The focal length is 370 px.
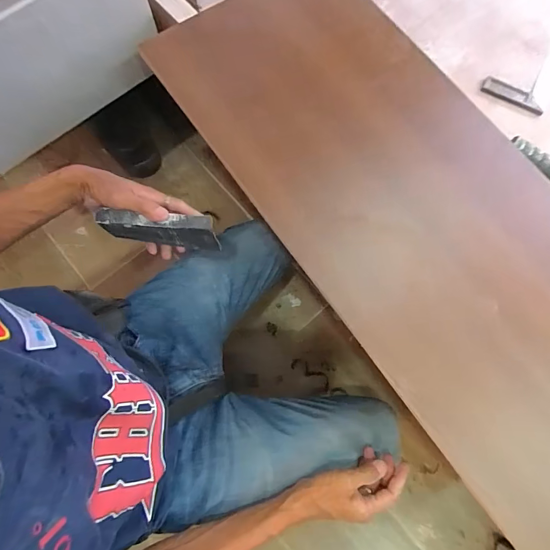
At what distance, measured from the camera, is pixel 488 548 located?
77.8 centimetres

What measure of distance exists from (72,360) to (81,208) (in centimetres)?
68.3

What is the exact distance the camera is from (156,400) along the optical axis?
420 millimetres

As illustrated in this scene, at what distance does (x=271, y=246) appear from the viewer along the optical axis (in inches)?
26.96

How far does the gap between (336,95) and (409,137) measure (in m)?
0.123

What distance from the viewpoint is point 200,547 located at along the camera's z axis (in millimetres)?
437

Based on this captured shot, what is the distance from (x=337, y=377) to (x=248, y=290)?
330 millimetres

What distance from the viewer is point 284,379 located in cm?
86.1

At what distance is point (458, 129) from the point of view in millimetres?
510

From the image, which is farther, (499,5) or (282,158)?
(499,5)

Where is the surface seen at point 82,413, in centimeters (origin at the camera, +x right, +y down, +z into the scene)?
(-17.8, 12.9, 34.3)

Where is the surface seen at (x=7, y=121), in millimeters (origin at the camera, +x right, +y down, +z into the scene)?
(-412, -236, 572)

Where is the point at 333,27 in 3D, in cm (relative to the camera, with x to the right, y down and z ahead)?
(8.6, -36.7, 55.0)

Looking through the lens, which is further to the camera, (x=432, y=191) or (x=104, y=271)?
(x=104, y=271)

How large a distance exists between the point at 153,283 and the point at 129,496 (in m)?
0.313

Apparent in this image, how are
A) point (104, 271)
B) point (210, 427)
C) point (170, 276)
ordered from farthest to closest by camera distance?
point (104, 271), point (170, 276), point (210, 427)

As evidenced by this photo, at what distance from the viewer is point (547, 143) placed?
588 mm

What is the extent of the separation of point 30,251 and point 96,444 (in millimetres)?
727

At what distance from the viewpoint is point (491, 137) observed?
495mm

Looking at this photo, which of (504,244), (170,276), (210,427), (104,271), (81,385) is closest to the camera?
(81,385)

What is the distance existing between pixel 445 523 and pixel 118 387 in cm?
78.9

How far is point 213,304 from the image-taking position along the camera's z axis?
0.607 meters

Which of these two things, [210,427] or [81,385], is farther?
[210,427]
